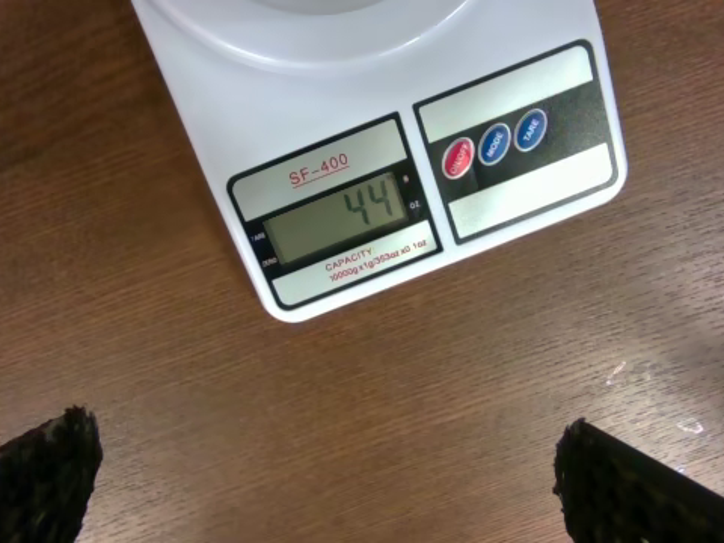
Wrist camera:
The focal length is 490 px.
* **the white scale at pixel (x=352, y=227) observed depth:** 188 millimeters
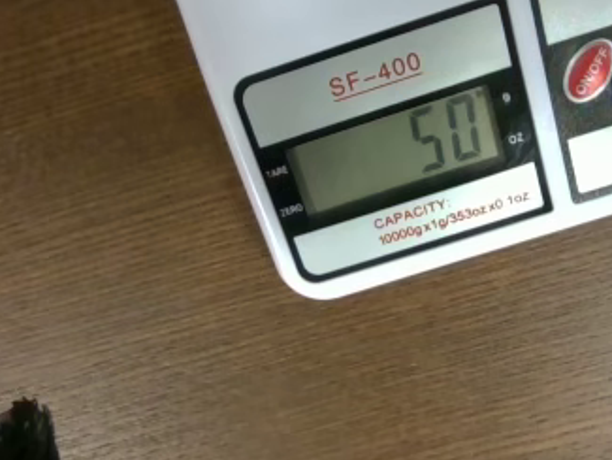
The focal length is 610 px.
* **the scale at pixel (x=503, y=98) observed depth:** 147 millimeters
